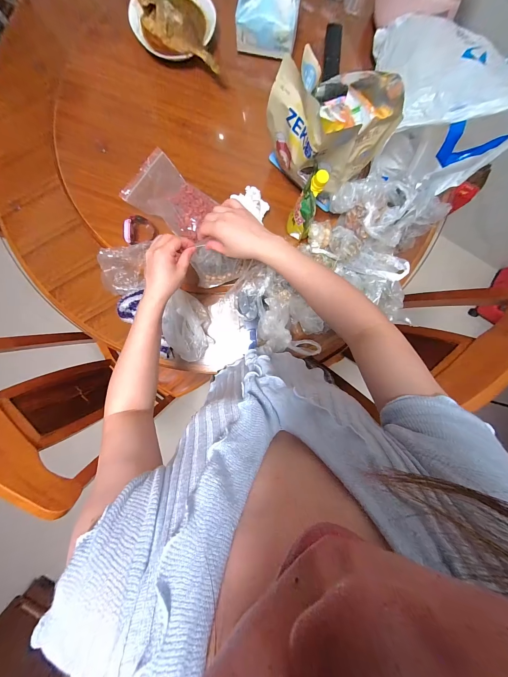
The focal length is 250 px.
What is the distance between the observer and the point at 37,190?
2.190 ft

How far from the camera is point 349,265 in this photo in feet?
1.883

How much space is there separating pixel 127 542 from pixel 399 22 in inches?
41.50

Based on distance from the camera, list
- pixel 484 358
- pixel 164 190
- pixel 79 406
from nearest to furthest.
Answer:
pixel 484 358 → pixel 164 190 → pixel 79 406

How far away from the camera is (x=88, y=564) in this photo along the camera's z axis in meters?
0.179

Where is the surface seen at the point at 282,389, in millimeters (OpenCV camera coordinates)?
(35, 62, 305)

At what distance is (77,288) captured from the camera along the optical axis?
2.190 ft

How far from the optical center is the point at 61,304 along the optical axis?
665mm

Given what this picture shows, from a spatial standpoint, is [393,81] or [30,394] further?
[30,394]

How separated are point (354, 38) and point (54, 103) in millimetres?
801

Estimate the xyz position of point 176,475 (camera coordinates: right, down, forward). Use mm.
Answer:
(-72, 127, 232)

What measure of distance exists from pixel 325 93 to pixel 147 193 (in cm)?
42.3

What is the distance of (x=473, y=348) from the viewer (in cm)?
53.1

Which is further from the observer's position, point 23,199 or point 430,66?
point 23,199

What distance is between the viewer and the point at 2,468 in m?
0.483

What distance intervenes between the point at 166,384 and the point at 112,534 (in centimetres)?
86.3

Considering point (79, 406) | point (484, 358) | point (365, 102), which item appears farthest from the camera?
point (79, 406)

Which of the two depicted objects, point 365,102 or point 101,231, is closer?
point 365,102

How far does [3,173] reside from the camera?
0.653 meters

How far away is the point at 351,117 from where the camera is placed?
444mm

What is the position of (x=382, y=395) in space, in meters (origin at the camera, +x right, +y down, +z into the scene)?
(0.160, 0.071, 0.314)

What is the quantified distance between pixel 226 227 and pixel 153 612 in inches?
15.72

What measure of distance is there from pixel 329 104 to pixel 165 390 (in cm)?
97.8
